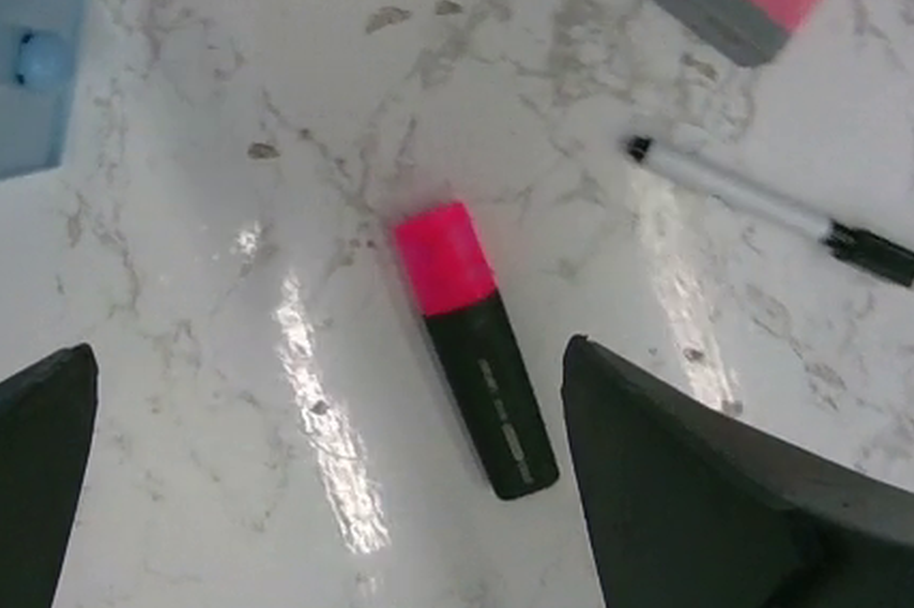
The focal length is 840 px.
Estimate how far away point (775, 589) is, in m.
0.078
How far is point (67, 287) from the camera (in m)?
0.301
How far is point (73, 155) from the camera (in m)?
0.295
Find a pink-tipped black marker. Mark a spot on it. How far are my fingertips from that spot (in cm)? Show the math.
Where the fingertips would meet: at (326, 363), depth ≈ 14.9 cm
Pink-tipped black marker: at (439, 245), depth ≈ 27.8 cm
Forward = object depth - fingertip depth = 27.8 - 14.9 = 12.9 cm
Right of the fingertips ≈ 3.6 cm
Down from the fingertips ≈ -2.3 cm
Total distance = √(forward² + right² + down²) = √(12.9² + 3.6² + (-2.3)²) = 13.6 cm
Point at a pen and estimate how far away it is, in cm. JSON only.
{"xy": [852, 245], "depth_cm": 28.0}
